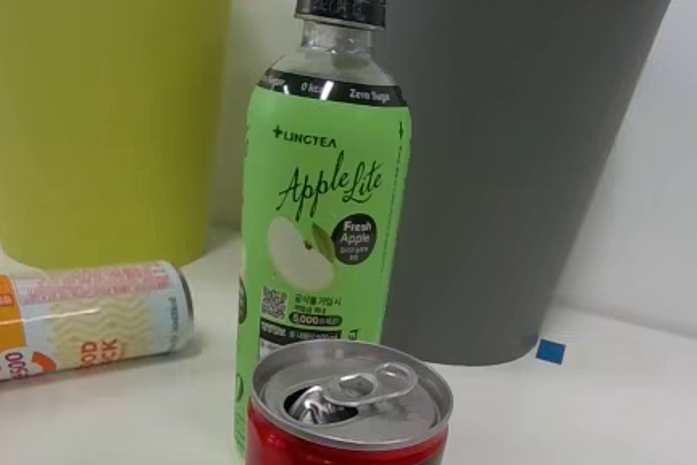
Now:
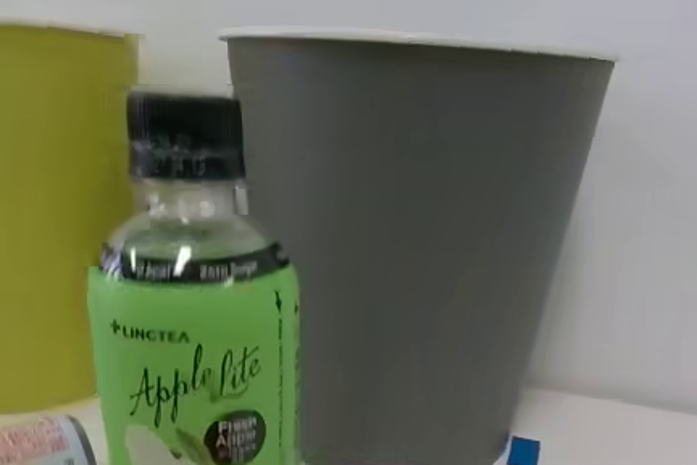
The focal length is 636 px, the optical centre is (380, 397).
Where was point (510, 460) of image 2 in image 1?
[538, 355]
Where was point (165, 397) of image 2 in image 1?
[308, 195]
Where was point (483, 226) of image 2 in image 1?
[546, 124]
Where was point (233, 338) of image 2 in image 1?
[366, 152]
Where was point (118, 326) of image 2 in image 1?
[280, 131]
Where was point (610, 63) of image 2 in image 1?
out of view
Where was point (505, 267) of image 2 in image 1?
[560, 165]
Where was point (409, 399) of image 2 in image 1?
[462, 279]
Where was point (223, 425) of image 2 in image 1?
[348, 224]
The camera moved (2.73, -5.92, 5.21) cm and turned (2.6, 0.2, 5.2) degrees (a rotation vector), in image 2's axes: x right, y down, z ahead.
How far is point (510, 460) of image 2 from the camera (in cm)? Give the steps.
Match in image 1: (538, 355)
Lens distortion: small
Without the rotation = (538, 355) rotated by (-2.6, -0.2, -5.2) degrees = (532, 370)
Shift in y = 370 - 460 = -90 px
Pixels from centre = 370 - 397 = -27 px
Depth = (focal length * move down - pixels from centre * move ahead) / shift = (636 * (-5.92) - (-27) * 5.21) / (-90) = (-3765.12 - (-140.67)) / (-90) = -3624.45 / (-90) = 40.3 cm
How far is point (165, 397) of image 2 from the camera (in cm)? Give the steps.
Match in image 1: (308, 195)
Lens distortion: small
Without the rotation = (308, 195) rotated by (-2.6, -0.2, -5.2) degrees = (290, 234)
Shift in y = 234 - 397 = -163 px
Pixels from centre = 234 - 397 = -163 px
Depth = (focal length * move down - pixels from centre * move ahead) / shift = (636 * (-5.92) - (-163) * 5.21) / (-163) = (-3765.12 - (-849.23)) / (-163) = -2915.89 / (-163) = 17.9 cm
